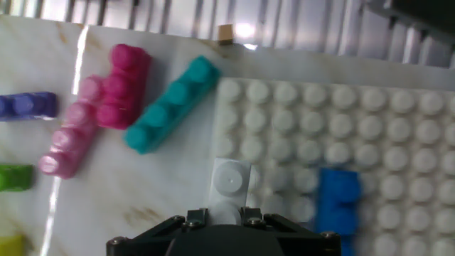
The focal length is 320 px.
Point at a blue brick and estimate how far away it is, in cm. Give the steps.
Location: (165, 113)
Opposite edges: (133, 148), (210, 63)
Apparent span = sqrt((210 - 133)^2 + (148 - 63)^2) = 115 px
Actual span ≈ 12.2 cm
Distance = focal length * actual span / apparent span = 320 * 12.2 / 115 = 33.9 cm
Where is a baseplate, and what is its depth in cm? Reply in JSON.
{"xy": [297, 127], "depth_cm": 36.2}
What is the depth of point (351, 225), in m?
0.318
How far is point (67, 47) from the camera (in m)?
0.403
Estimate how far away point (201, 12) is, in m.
0.403
